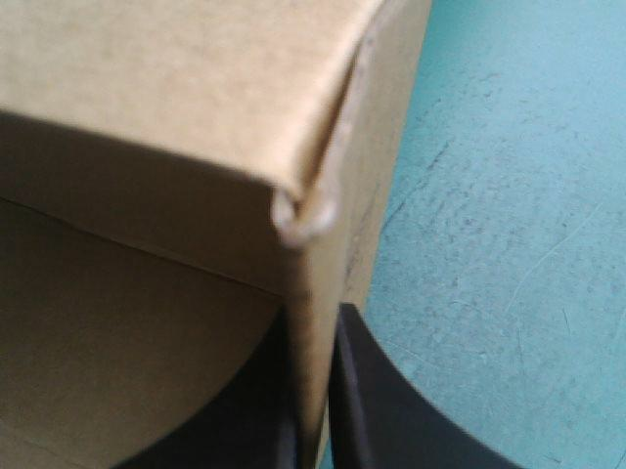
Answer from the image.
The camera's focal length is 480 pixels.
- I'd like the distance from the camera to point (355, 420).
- 72 mm
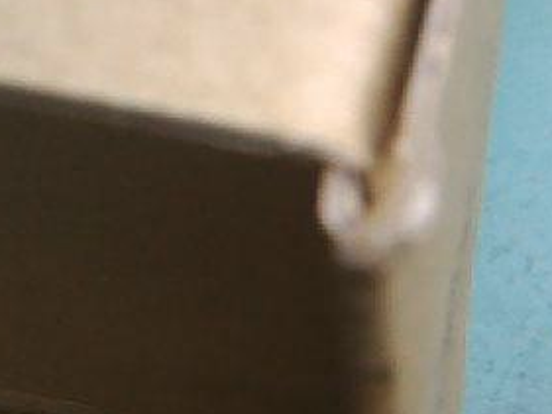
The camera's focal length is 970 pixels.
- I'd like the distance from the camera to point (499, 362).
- 280 mm
